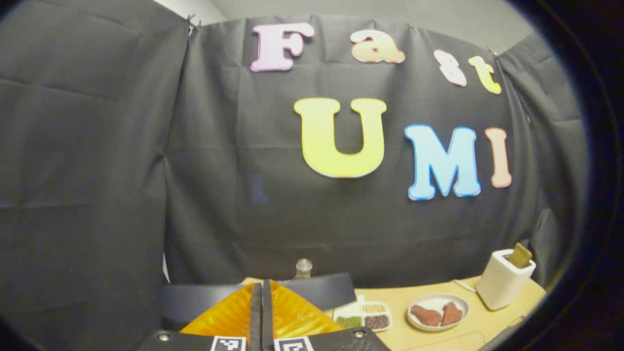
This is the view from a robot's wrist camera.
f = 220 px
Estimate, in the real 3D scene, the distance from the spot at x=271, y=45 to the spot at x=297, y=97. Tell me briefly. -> Around 36.8 centimeters, point to point.
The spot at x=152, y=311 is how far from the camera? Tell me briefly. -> Approximately 57.1 centimeters.
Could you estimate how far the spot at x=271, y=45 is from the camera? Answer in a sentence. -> It's about 84.5 centimeters away.
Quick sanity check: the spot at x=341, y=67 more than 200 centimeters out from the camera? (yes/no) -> no
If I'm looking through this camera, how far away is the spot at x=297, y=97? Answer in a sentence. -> That's 80.3 centimeters.
